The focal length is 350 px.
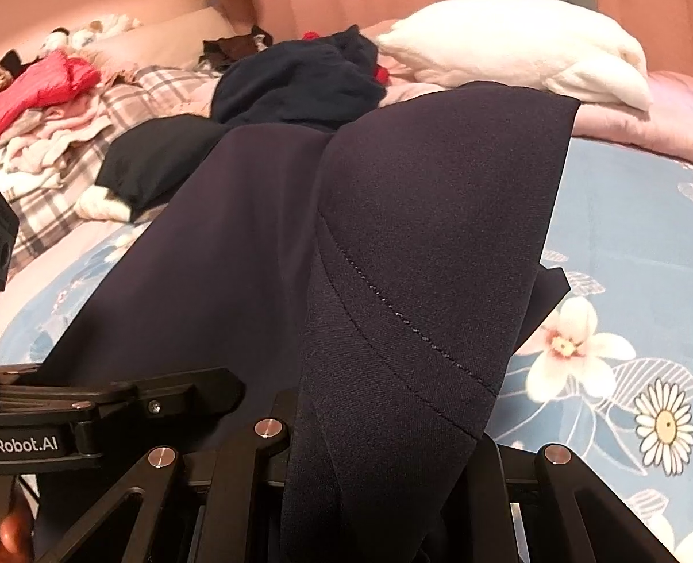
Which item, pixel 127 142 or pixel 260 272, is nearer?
pixel 260 272

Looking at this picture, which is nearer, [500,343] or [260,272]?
[500,343]

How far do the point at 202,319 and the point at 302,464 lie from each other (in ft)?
0.347

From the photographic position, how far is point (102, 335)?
0.482ft

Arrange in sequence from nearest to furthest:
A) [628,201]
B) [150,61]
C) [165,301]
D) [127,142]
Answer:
[165,301], [628,201], [127,142], [150,61]

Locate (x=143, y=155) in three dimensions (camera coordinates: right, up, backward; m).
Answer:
(-0.348, 0.212, -0.516)

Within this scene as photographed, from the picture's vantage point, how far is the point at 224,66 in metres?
0.974

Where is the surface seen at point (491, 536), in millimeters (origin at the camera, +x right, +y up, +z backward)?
(24, -43, -45)

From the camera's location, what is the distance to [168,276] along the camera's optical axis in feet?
0.535

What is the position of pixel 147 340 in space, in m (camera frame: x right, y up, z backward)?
(-0.091, -0.028, -0.146)

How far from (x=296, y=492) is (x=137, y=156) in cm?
62.9

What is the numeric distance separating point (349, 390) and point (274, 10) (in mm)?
1607

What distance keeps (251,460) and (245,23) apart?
5.625 feet

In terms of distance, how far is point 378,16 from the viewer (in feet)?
3.416

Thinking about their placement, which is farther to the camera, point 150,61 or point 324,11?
point 324,11

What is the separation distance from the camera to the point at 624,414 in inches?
5.69

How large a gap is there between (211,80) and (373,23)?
0.627 metres

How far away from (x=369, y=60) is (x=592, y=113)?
39.9 cm

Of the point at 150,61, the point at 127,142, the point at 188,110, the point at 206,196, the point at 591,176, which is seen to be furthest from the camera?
the point at 150,61

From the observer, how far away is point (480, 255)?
62 mm

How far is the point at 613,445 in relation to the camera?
0.439 ft

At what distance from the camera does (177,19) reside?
1003mm

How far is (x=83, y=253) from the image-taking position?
0.500 meters
